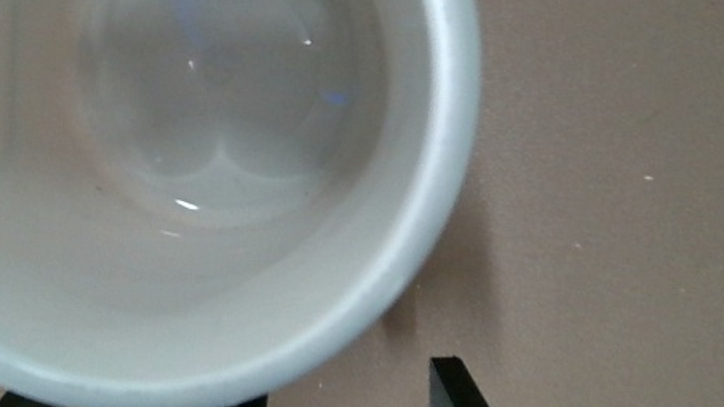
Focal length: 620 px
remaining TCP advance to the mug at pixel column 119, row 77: 1.6 cm
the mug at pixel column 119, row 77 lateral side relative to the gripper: Left
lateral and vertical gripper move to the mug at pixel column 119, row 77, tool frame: Left: 3.6 cm, then up: 7.7 cm
